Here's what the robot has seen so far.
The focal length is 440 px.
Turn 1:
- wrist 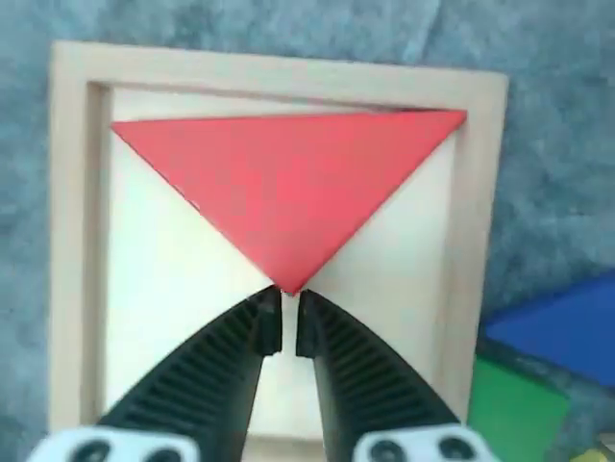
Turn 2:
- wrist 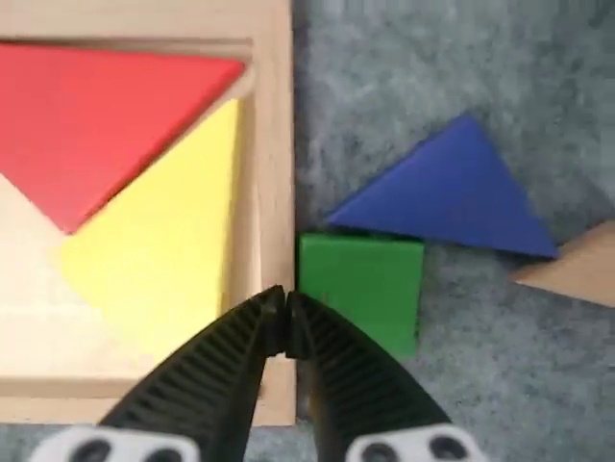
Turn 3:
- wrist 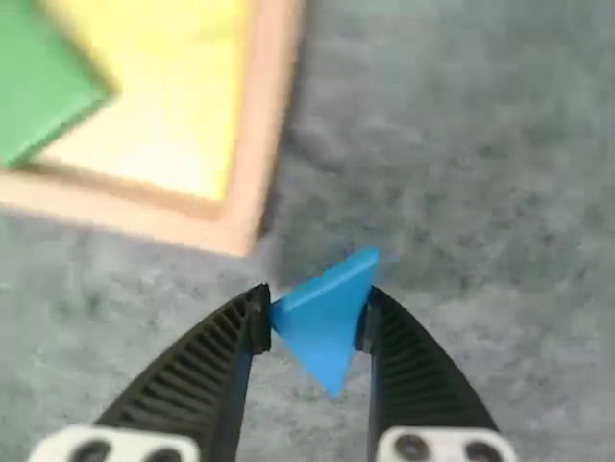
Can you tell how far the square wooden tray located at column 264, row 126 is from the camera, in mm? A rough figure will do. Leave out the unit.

102

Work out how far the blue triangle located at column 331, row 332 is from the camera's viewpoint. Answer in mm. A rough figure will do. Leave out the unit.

119

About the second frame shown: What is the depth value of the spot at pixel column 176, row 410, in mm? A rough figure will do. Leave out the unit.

83

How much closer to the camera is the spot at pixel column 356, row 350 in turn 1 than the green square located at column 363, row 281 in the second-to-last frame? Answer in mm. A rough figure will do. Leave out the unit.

28

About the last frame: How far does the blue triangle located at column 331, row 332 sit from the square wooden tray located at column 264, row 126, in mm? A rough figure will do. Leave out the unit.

57

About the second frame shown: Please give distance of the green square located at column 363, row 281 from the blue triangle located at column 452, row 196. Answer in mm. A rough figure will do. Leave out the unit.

34

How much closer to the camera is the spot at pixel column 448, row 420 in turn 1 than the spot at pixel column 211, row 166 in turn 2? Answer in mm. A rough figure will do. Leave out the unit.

43

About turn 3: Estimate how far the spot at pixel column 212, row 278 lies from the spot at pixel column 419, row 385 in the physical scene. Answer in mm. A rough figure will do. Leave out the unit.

67

